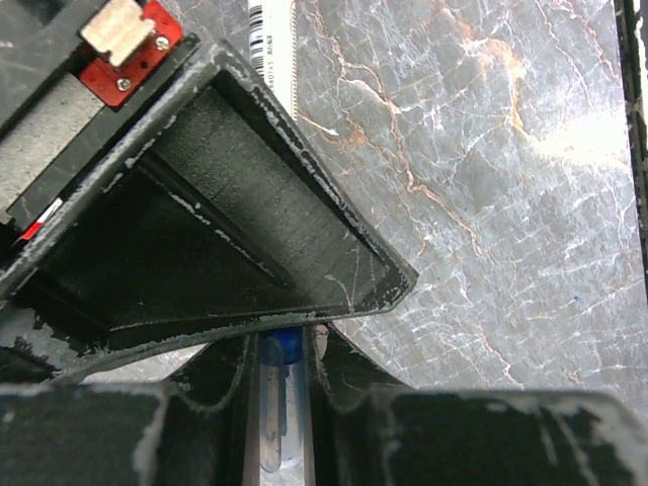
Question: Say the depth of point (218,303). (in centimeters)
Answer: Point (218,303) appears at a camera distance of 9.7 centimeters.

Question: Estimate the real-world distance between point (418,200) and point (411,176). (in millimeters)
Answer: Point (418,200) and point (411,176) are 16 millimeters apart.

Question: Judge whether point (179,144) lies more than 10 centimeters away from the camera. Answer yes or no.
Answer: No

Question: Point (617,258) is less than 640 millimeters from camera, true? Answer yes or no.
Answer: Yes

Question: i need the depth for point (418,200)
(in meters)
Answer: Point (418,200) is at a depth of 0.278 meters.

